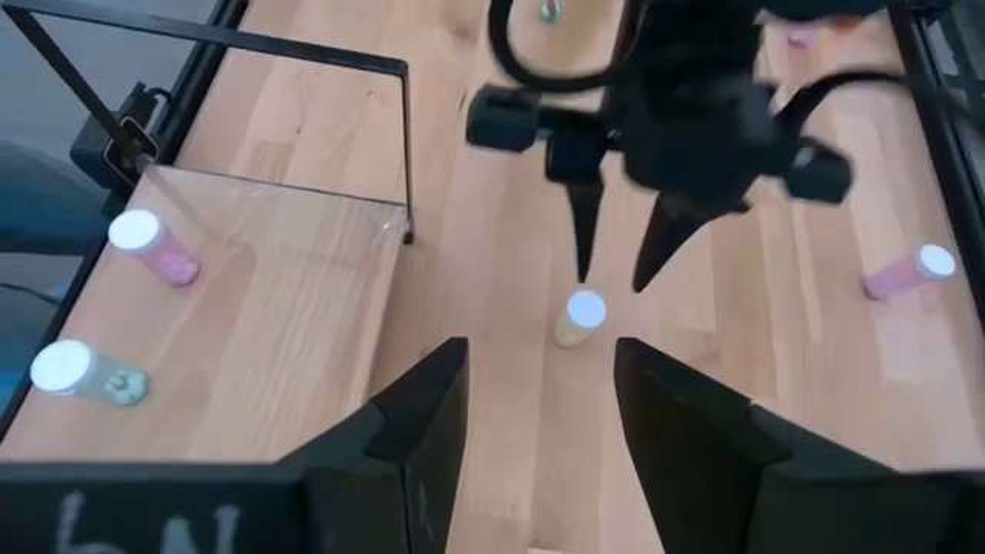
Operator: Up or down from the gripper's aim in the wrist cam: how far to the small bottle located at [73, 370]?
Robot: down by 0.077 metres
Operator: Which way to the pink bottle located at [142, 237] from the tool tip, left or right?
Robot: left
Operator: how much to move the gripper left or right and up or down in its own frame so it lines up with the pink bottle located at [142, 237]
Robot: left by 0.207 metres; down by 0.024 metres
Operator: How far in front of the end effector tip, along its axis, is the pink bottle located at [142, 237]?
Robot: 0.174 metres
